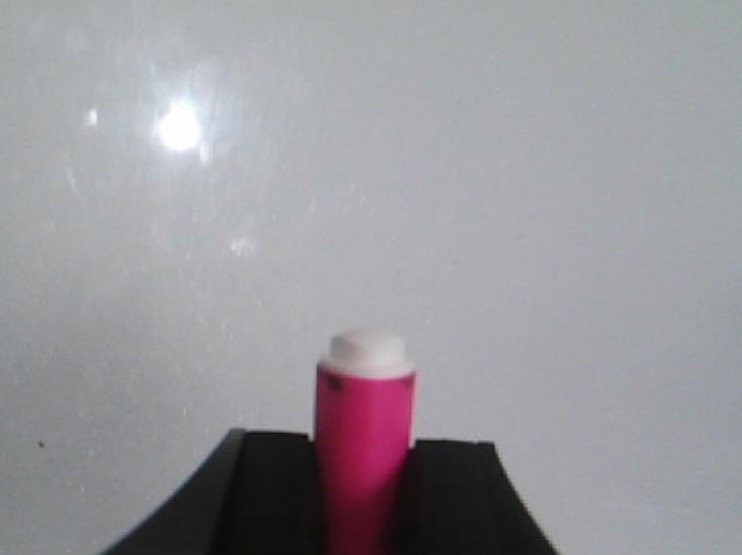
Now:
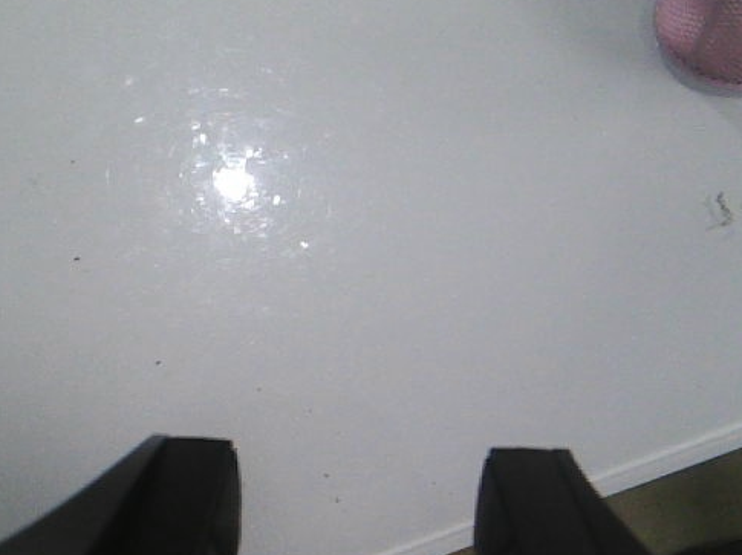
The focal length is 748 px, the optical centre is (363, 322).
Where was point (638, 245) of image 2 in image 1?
out of view
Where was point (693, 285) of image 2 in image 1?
out of view
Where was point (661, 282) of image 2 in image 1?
out of view
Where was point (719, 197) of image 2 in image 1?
out of view
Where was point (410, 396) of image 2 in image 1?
out of view
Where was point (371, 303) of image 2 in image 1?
out of view
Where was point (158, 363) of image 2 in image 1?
out of view
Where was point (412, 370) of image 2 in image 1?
out of view
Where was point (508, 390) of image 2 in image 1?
out of view
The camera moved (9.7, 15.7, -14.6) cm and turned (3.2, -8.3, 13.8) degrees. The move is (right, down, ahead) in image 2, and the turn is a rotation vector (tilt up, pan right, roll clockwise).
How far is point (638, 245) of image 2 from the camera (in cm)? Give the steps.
In image 1: out of view, so can't triangulate
Depth ≈ 35.5 cm
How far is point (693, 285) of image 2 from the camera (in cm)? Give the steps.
In image 1: out of view, so can't triangulate
Depth ≈ 34.8 cm
